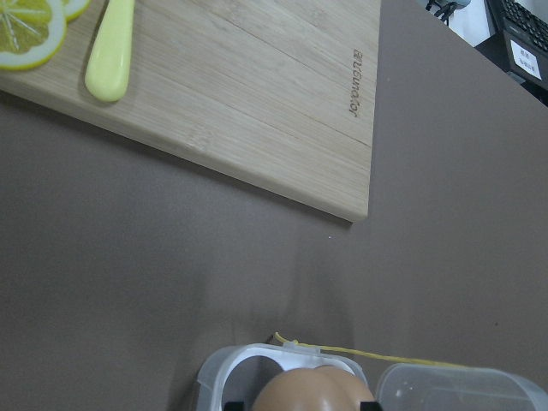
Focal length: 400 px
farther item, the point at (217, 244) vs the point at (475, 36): The point at (475, 36)
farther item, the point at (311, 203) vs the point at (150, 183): The point at (311, 203)
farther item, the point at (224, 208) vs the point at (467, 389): The point at (224, 208)
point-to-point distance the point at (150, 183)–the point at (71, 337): 0.096 meters
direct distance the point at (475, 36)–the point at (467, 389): 0.679 meters
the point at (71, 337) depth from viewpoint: 0.205 meters
